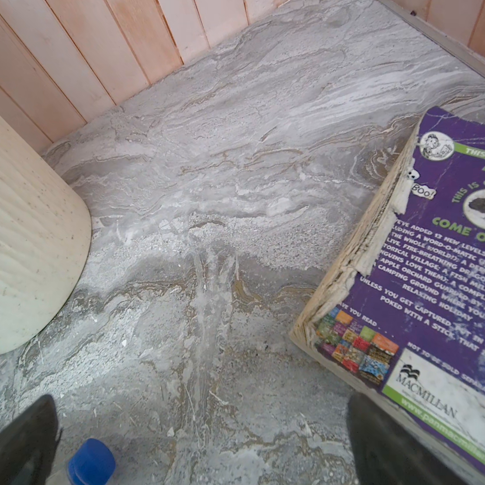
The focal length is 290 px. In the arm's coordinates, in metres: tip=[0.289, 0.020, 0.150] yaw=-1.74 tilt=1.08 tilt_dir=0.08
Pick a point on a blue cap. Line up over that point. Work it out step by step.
Blue cap: at (91, 465)
Going straight down, the gripper lands at: (279, 423)
Error right in the picture ≈ -0.127 m
Error up in the picture ≈ -0.022 m
Picture right, in the arm's axes = (cos(yaw), sin(yaw)) = (cos(-1.74), sin(-1.74)) = (-0.168, -0.986)
Picture up, in the arm's axes = (-sin(yaw), cos(yaw)) = (0.986, -0.168)
Move = error right × picture right + error up × picture up = -0.127 × (-0.168, -0.986) + (-0.022) × (0.986, -0.168) = (0.000, 0.129) m
Target = tip + move = (0.289, 0.020) + (0.000, 0.129) = (0.289, 0.149) m
Distance to move = √(0.000² + 0.129²) = 0.129 m
Already lined up (within 0.02 m)? 0.129 ≥ 0.02, so no
